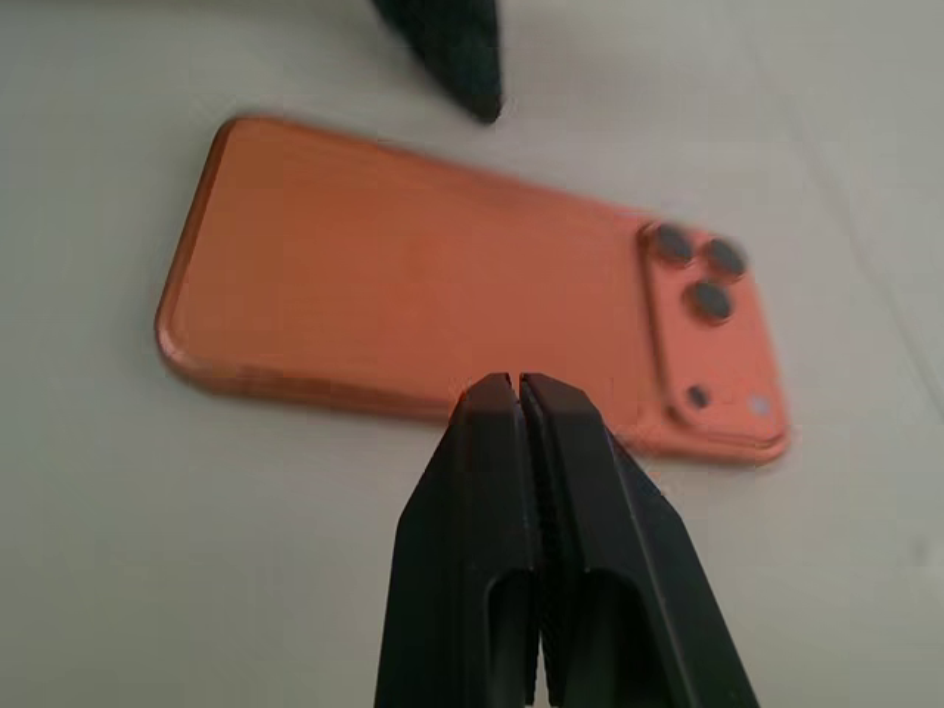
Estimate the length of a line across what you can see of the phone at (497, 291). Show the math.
True size ≈ 17.5 cm
Edges: (179, 245), (765, 330)
Size in pixels = √((765 - 179)² + (330 - 245)²) = 592 px
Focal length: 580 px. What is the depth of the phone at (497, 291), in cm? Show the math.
Depth = focal length · true size / size in pixels = 580 · 17.5 / 592 = 17.1 cm
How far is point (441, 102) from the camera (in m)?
0.206
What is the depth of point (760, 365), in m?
0.181
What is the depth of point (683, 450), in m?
0.162
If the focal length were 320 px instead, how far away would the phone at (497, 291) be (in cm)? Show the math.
Depth = focal length · true size / size in pixels = 320 · 17.5 / 592 = 9.5 cm
